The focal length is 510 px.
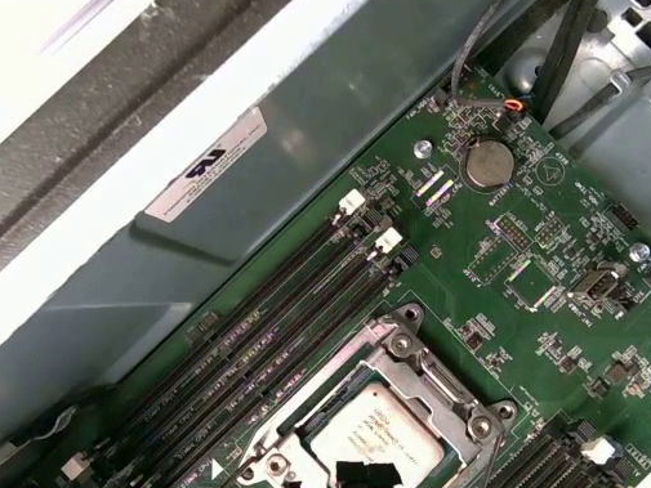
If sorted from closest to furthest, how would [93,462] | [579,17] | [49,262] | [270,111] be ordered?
[49,262] → [270,111] → [93,462] → [579,17]

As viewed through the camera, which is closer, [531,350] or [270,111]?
[270,111]

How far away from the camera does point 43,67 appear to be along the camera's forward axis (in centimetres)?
25.0

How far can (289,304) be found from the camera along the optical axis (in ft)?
0.688

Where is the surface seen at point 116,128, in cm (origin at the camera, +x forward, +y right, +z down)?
(6.6, -2.7, -1.5)

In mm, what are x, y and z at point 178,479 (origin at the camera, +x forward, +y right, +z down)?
(205, -61, 97)

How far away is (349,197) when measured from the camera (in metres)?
0.197

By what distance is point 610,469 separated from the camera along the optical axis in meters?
0.188

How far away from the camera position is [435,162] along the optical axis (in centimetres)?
21.7

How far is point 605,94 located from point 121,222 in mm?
236

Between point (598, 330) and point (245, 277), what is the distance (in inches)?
5.86

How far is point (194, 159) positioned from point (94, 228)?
0.016 meters

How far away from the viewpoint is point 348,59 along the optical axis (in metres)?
0.121

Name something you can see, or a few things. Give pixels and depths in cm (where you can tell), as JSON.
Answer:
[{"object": "case wall", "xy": [240, 121]}, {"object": "cpu", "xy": [374, 435], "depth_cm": 19.8}]

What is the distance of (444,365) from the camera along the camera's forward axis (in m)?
0.209

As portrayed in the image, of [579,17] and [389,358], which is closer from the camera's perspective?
[389,358]

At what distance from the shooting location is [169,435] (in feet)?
0.678

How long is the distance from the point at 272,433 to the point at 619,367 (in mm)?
145
